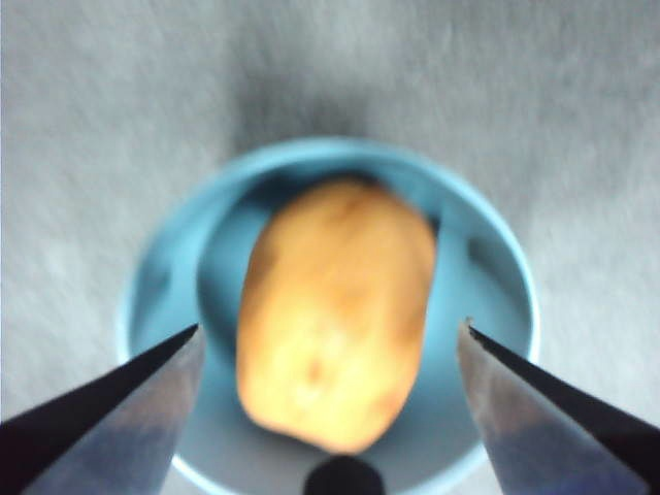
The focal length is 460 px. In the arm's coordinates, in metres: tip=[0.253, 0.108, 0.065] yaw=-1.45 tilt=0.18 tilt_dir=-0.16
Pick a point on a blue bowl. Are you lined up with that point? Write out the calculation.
Blue bowl: at (494, 257)
Where the gripper would land: (337, 335)
Error right in the picture ~ 0.049 m
Error up in the picture ~ 0.021 m
Picture right, in the arm's axes = (cos(yaw), sin(yaw)) = (cos(-1.45), sin(-1.45)) = (0.121, -0.993)
Picture up, in the arm's axes = (-sin(yaw), cos(yaw)) = (0.993, 0.121)
Move = error right * picture right + error up * picture up = 0.049 * (0.121, -0.993) + 0.021 * (0.993, 0.121) = (0.027, -0.046) m
Goal = tip + move = (0.253, 0.108) + (0.027, -0.046) = (0.280, 0.062) m
Length of the move = sqrt(0.027**2 + (-0.046)**2) = 0.053 m
Lined up (within 0.02 m)? 0.053 >= 0.02, so no
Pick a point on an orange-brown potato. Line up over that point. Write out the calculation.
Orange-brown potato: at (336, 314)
Where the gripper would land: (337, 335)
Error right in the picture ~ 0.000 m
Error up in the picture ~ 0.006 m
Picture right, in the arm's axes = (cos(yaw), sin(yaw)) = (cos(-1.45), sin(-1.45)) = (0.121, -0.993)
Picture up, in the arm's axes = (-sin(yaw), cos(yaw)) = (0.993, 0.121)
Move = error right * picture right + error up * picture up = 0.000 * (0.121, -0.993) + 0.006 * (0.993, 0.121) = (0.006, 0.001) m
Goal = tip + move = (0.253, 0.108) + (0.006, 0.001) = (0.259, 0.109) m
Length of the move = sqrt(0.006**2 + 0.001**2) = 0.006 m
Lined up to begin with (within 0.02 m)? 0.006 < 0.02, so yes
